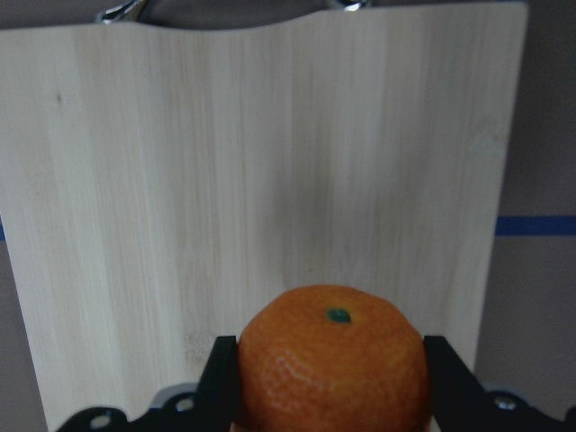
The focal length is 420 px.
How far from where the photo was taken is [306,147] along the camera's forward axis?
186 mm

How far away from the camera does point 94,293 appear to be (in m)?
0.220

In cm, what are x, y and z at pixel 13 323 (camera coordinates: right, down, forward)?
(-16.2, 6.2, 24.2)

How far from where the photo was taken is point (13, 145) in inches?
7.91

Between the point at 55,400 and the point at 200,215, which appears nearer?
the point at 200,215

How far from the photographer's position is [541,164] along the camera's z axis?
18.4 centimetres

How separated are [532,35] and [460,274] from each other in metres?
0.106

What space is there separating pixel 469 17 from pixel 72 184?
0.192m

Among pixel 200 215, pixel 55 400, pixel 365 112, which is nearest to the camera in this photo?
pixel 365 112

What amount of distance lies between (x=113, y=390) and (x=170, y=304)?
6.9 cm

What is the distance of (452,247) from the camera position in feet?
0.630

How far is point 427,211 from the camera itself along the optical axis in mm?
188

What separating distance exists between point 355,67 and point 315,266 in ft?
0.301

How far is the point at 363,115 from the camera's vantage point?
0.179 meters

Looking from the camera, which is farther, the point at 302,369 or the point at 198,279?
the point at 198,279

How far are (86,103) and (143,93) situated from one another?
28 millimetres

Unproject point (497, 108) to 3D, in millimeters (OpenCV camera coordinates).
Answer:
(86, -45, 173)

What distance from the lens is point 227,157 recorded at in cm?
19.1

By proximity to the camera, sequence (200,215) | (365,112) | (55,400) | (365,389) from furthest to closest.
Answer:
1. (55,400)
2. (200,215)
3. (365,112)
4. (365,389)

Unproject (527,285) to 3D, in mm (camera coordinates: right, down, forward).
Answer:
(115, 33, 202)

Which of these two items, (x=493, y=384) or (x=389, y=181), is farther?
(x=493, y=384)

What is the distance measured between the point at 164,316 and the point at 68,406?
0.091 metres

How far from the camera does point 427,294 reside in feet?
0.657
